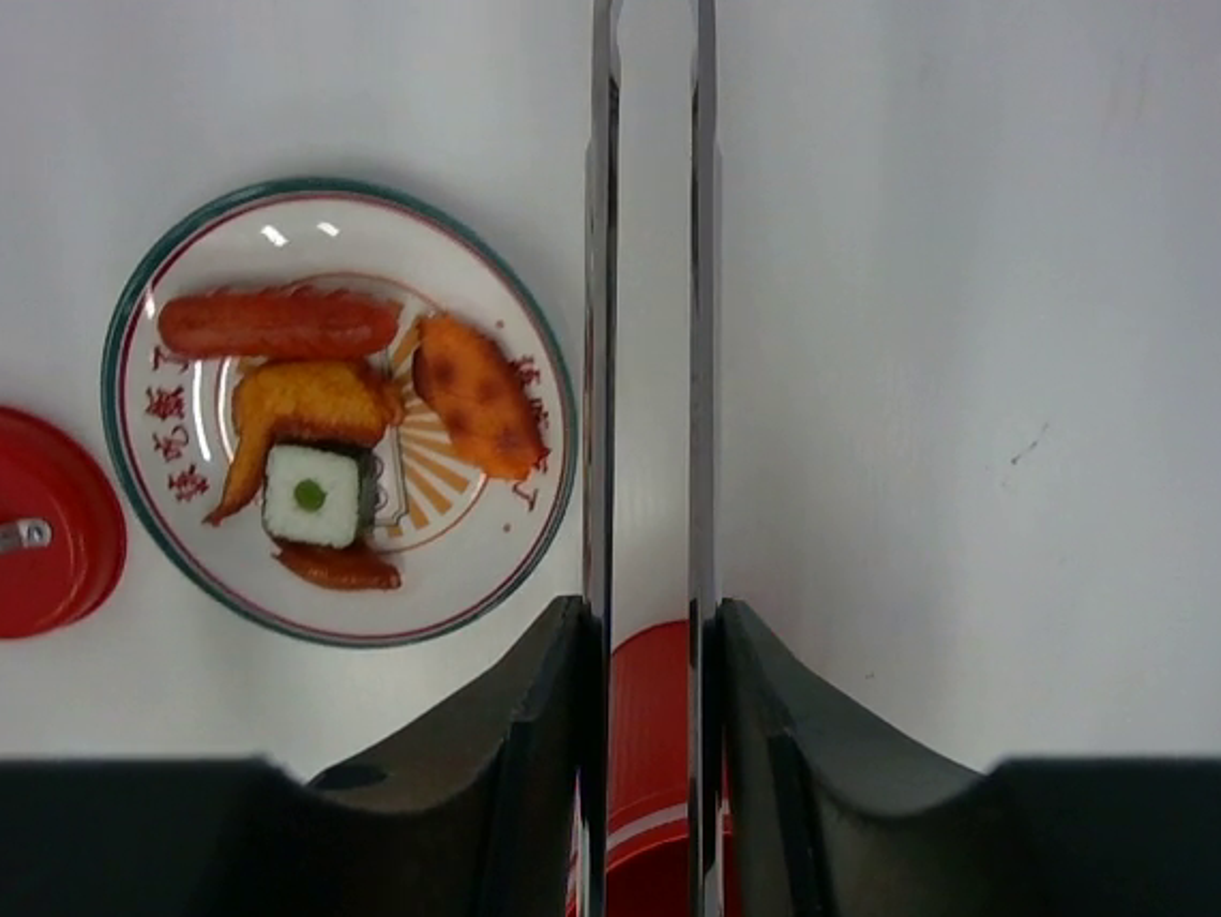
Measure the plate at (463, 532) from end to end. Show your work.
Actual size ≈ 19.8 cm
Opposite edges: (164, 238), (514, 588)
Size in the image = √((514 − 164)² + (588 − 238)²) = 495 px
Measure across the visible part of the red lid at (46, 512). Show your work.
Actual size ≈ 9.5 cm
Opposite edges: (46, 423), (46, 630)
Size in the image = 630 − 423 = 207 px
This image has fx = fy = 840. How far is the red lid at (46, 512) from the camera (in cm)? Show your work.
Distance = focal length × actual size / size in the image = 840 × 9.5 / 207 = 38.6 cm
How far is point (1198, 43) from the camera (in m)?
0.327
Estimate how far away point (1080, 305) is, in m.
0.356
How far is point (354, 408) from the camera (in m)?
0.342
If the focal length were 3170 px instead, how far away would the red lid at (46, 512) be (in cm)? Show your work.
Distance = focal length × actual size / size in the image = 3170 × 9.5 / 207 = 145.5 cm
